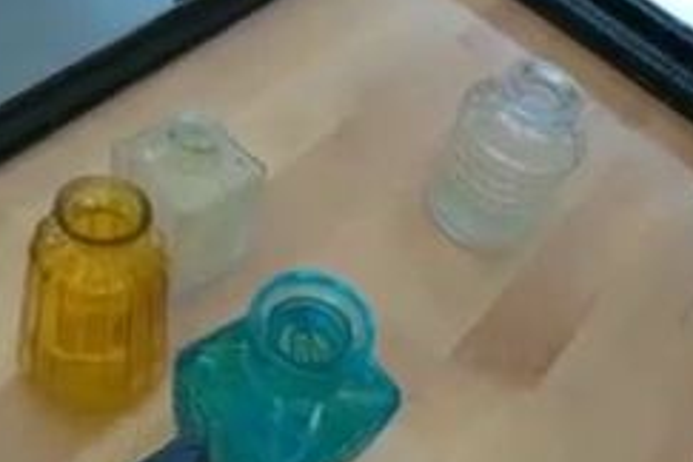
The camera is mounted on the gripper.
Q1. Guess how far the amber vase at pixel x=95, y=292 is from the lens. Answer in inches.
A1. Approx. 14.3 in.

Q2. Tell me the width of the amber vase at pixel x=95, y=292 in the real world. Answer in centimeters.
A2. Approx. 5.5 cm.

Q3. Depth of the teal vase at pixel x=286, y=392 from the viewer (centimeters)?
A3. Approx. 33.8 cm.

